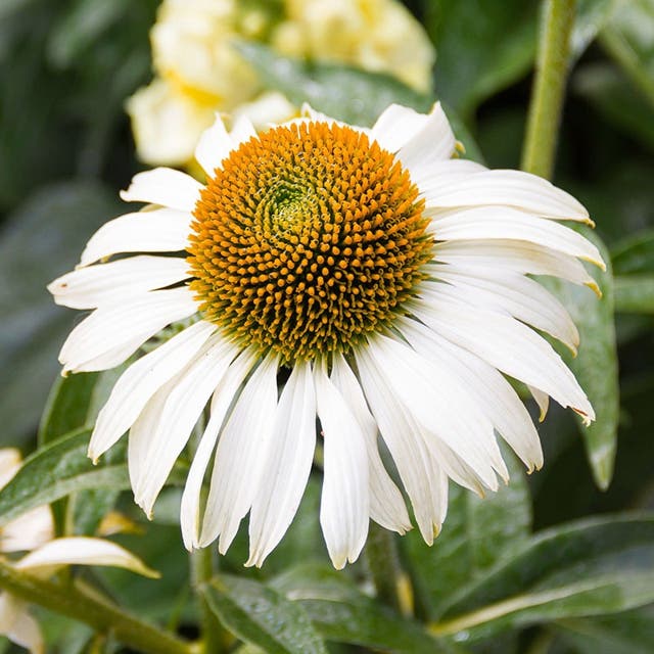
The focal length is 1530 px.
Find the depth of the green leaf at x=595, y=363. Measure in m. No need to be exact. Answer in a sentence. In camera coordinates, the green leaf at x=595, y=363 has a depth of 0.24 m.
What width must the gripper clear to close on the echinacea flower at x=327, y=325 (m)? No need to be exact. Answer in a sentence. The width of the echinacea flower at x=327, y=325 is 0.08 m.
Hey, how wide's the flower disc florets (m)? No need to be exact. Answer in a sentence. From the image, the width of the flower disc florets is estimated at 0.04 m.
How much distance separates the camera from the echinacea flower at x=327, y=325 (m)? No need to be exact. Answer in a sentence. Measured from the camera, the echinacea flower at x=327, y=325 is 0.22 m away.
